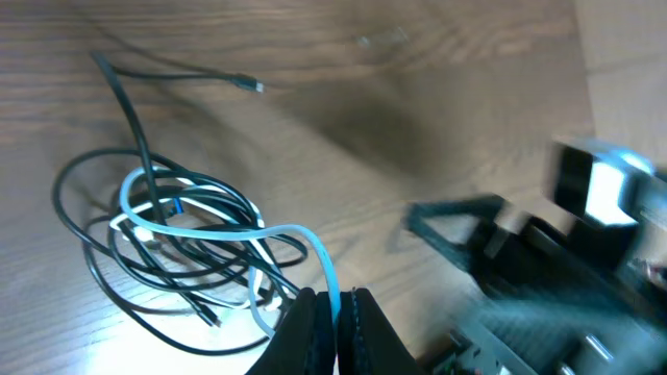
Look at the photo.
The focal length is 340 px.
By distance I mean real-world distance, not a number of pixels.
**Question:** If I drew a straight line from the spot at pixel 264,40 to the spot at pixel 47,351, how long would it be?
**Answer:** around 13.3 inches

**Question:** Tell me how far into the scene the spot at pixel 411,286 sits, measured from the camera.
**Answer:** around 17.9 inches

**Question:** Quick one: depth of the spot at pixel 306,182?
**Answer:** around 14.9 inches

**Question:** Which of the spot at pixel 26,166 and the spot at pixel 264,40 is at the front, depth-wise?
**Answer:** the spot at pixel 26,166

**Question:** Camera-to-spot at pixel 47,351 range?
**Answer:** around 10.4 inches

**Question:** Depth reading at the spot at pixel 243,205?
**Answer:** around 12.2 inches

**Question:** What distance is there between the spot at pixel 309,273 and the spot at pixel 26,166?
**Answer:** around 10.5 inches

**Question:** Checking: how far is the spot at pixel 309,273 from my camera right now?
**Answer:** around 14.9 inches

